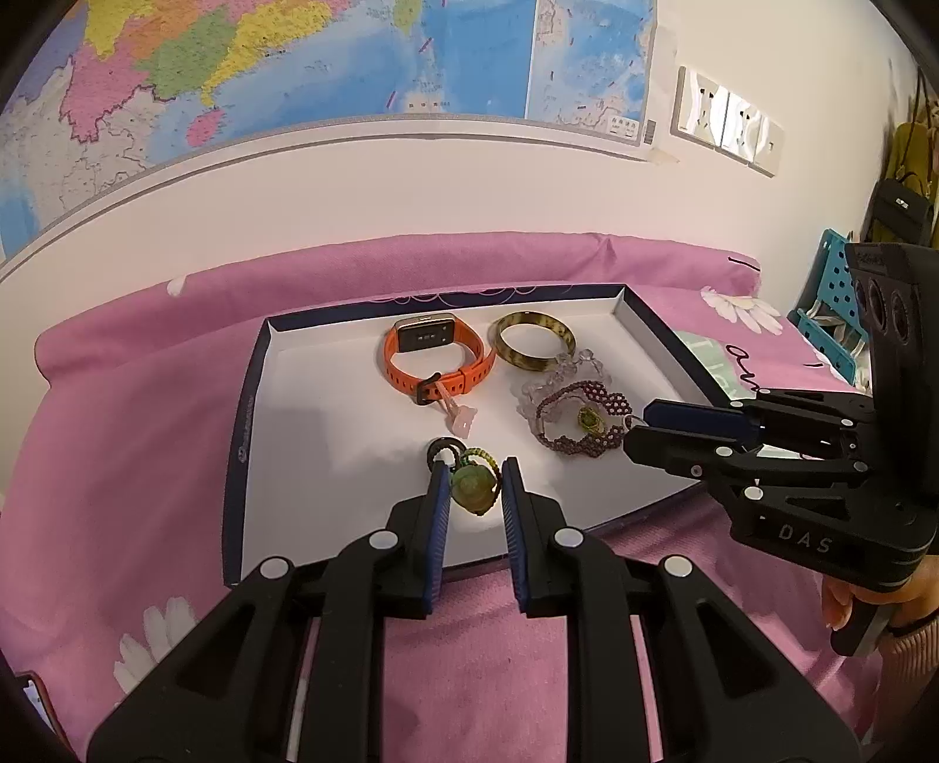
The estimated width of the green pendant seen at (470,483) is 0.018m.
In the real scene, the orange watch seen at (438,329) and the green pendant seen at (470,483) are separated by 0.143m, point to point.
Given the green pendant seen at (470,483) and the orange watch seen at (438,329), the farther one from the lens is the orange watch.
